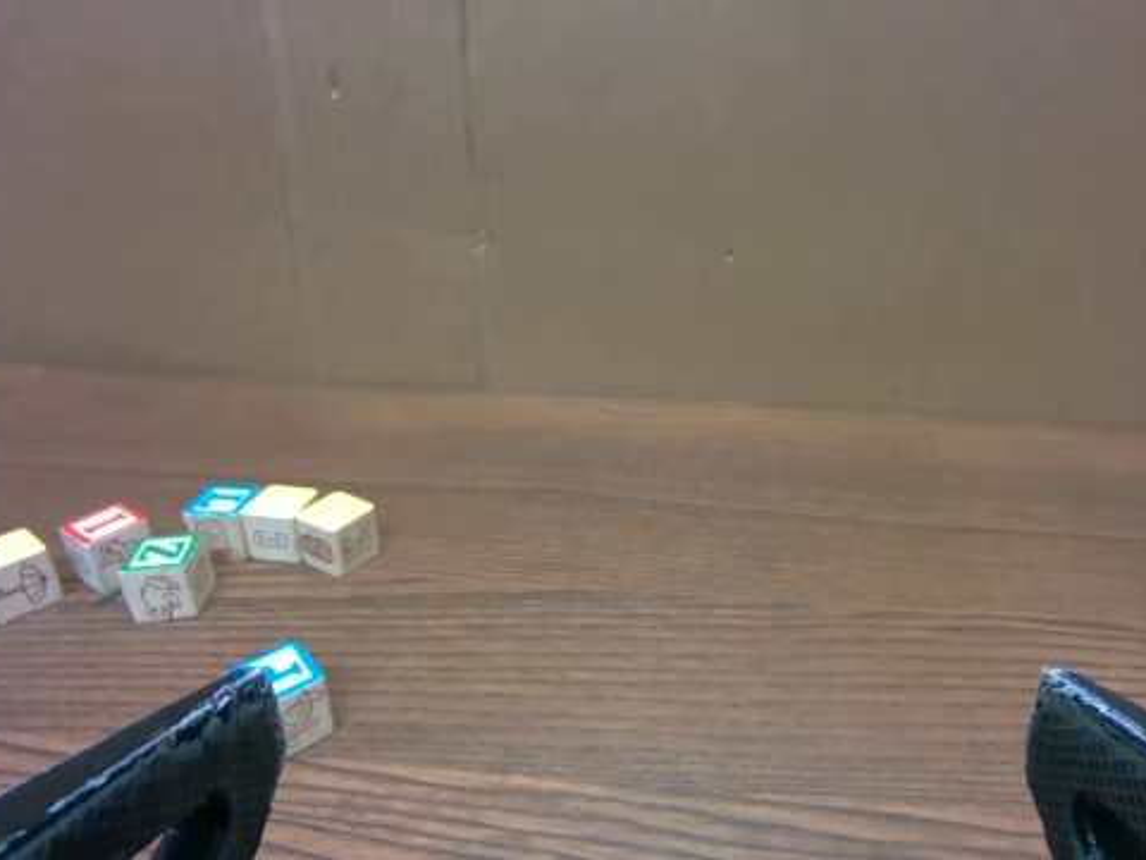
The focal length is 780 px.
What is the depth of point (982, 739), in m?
0.324
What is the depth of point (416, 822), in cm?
28.2
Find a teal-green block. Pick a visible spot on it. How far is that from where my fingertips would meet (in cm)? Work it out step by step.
Where the fingertips would meet: at (647, 711), depth ≈ 9.5 cm
Teal-green block: at (163, 574), depth ≈ 36.5 cm
Forward = object depth - fingertip depth = 36.5 - 9.5 = 27.0 cm
Right of the fingertips ≈ -23.0 cm
Down from the fingertips ≈ 3.5 cm
Distance = sqrt(forward^2 + right^2 + down^2) = sqrt(27.0^2 + (-23.0)^2 + 3.5^2) = 35.6 cm
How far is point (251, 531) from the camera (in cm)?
41.4
